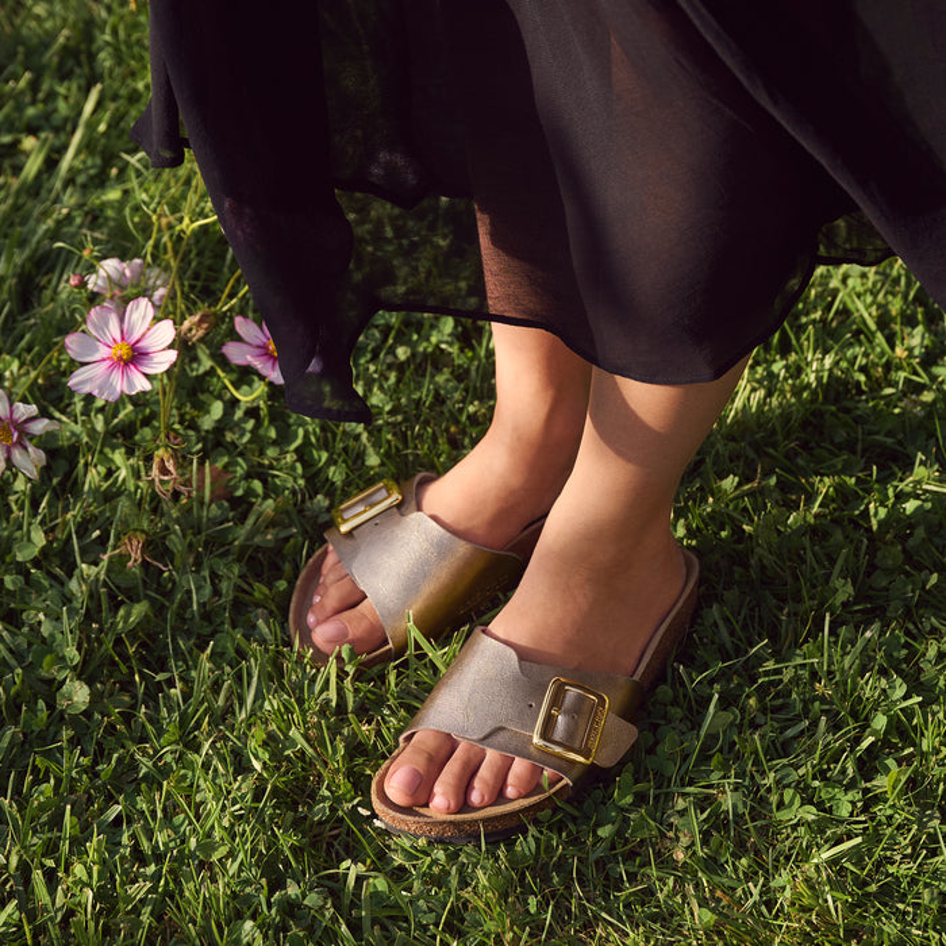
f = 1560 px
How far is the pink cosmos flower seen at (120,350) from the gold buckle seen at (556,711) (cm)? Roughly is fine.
It's about 36 centimeters.
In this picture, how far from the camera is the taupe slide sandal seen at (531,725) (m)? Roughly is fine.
It's roughly 0.89 meters from the lens.
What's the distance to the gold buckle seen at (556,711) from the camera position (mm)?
About 888 millimeters.
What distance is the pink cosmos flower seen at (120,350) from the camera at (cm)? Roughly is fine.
99 centimeters, roughly.
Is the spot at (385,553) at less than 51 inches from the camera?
yes
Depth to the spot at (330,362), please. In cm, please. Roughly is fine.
Approximately 87 centimeters.
